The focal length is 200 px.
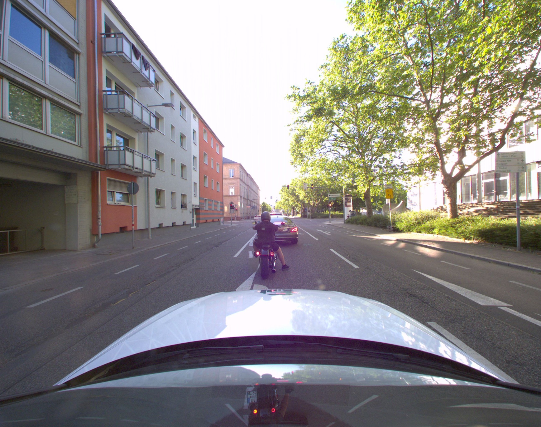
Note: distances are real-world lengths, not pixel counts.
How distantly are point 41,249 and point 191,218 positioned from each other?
11343 millimetres

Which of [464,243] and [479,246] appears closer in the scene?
[479,246]

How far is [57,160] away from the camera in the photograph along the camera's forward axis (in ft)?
24.3

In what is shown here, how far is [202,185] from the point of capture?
918 inches

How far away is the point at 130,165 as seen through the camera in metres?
10.3

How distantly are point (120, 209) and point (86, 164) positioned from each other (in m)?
3.30

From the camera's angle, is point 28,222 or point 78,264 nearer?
point 78,264

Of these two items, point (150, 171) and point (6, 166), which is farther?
point (150, 171)

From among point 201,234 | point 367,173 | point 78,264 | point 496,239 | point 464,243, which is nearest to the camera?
point 78,264

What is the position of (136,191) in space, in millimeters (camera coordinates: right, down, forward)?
(-6590, -968, 9692)

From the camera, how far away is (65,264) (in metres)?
6.77

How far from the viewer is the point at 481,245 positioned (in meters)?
8.24

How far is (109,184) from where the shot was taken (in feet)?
35.1

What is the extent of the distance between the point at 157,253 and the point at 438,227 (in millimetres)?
14303

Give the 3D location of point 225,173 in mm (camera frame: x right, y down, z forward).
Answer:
(-11647, -9152, 48753)

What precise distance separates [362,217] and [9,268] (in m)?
24.5

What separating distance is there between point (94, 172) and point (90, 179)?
0.39 m

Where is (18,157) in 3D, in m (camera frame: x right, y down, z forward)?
(-8.66, -1.84, 6.87)

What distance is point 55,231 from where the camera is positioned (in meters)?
9.07

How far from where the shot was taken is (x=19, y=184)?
9091 millimetres

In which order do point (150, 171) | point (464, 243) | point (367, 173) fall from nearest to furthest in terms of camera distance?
point (464, 243)
point (150, 171)
point (367, 173)

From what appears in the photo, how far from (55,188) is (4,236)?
2.65 m

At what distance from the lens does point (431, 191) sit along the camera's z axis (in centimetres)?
2884
